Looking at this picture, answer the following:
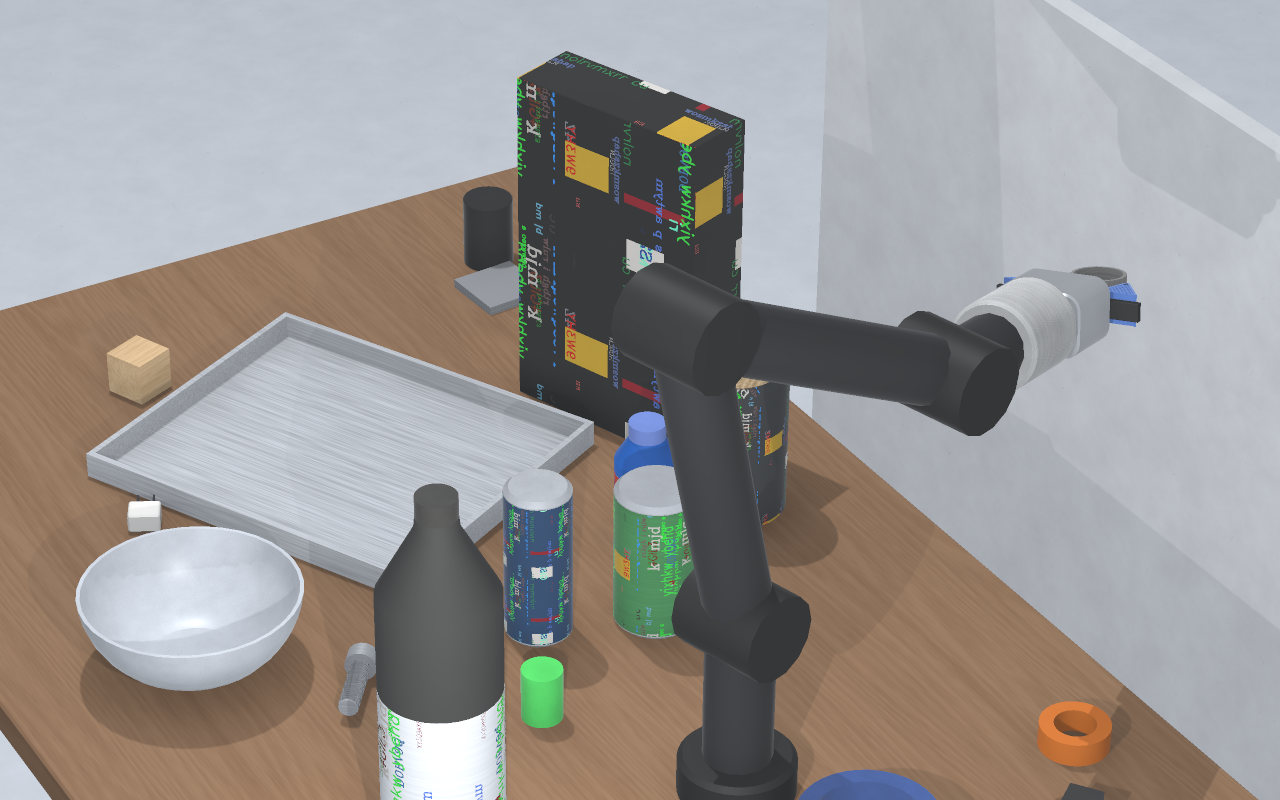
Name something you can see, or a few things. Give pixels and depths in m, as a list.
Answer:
- cylinder (542, 692): 2.767 m

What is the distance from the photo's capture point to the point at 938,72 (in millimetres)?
3496

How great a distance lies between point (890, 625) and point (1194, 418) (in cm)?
51.1

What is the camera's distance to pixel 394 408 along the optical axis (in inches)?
123.99

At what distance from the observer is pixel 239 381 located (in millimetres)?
3183

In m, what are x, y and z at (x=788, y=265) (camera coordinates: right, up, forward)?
(0.188, 0.170, 4.742)

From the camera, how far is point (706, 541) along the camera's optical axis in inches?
100.66

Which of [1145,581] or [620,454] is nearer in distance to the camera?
[620,454]

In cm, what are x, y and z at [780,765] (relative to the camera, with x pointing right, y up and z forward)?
(10.1, -26.3, 269.3)

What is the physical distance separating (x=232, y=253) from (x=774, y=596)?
93.0 centimetres

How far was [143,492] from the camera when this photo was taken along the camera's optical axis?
3.035 metres

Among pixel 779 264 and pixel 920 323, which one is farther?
pixel 779 264

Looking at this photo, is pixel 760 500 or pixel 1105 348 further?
pixel 1105 348

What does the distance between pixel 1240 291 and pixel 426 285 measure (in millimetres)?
714

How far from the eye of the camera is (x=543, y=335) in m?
3.129

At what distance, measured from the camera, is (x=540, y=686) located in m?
2.764

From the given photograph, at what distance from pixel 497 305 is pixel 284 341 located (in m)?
0.191

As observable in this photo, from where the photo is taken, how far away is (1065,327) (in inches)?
106.54
